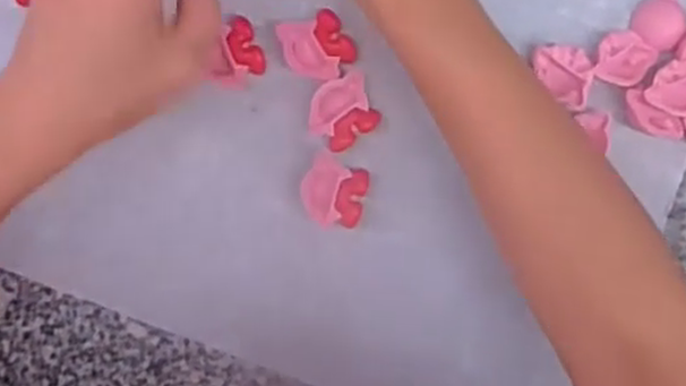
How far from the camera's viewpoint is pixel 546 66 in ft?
1.427

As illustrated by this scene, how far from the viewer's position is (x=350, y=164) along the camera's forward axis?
434mm

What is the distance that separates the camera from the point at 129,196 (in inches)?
17.29

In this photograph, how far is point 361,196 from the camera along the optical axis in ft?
1.398

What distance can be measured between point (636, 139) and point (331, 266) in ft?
0.594

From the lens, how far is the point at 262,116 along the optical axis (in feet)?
1.441

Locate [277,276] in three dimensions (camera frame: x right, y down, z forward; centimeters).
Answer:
(-3.5, 4.5, 44.3)

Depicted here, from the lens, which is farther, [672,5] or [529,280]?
[672,5]

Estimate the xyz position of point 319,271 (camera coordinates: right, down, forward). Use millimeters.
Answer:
(-13, 42, 443)

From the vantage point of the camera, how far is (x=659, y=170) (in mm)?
450

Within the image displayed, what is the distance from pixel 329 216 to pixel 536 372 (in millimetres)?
142

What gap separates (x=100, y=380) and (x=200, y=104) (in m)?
0.157

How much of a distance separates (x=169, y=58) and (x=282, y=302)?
0.546 ft

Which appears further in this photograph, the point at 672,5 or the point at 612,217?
the point at 672,5

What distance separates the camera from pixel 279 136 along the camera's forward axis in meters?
0.440

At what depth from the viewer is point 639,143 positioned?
1.477 ft

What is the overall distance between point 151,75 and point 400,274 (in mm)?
184

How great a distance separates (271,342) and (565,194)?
0.593 feet

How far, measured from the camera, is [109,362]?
1.429 ft

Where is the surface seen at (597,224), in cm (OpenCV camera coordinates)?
(10.7, 1.3, 34.6)
